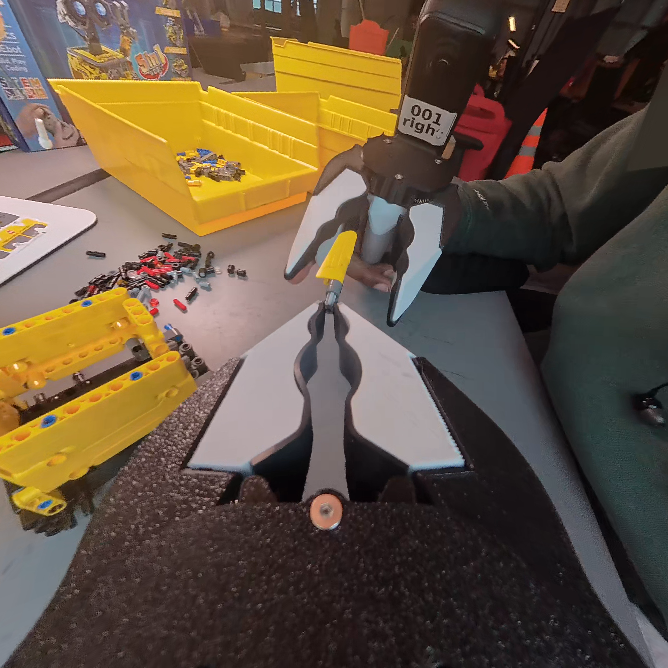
How far away from the viewer does the spot at pixel <256, 352> sit? (in inches) 3.9 inches
Estimate depth: the spot at pixel <324, 338>. (in inches) 10.1 inches
If I'm looking through this camera, how far away is the spot at pixel <193, 52>? (in inches) 30.0 inches
how much further back is the spot at pixel <111, 320> compared to the spot at pixel <398, 443>
(in inches) 3.8 inches
I'd like to know the distance between the spot at pixel <442, 422> and the spot at pixel <372, 34>. (in inches) 130.7 inches
Tell me whether the spot at pixel <372, 34> is closer to the camera than the spot at pixel <442, 422>. Write 1 for yes and 0 for no. 0
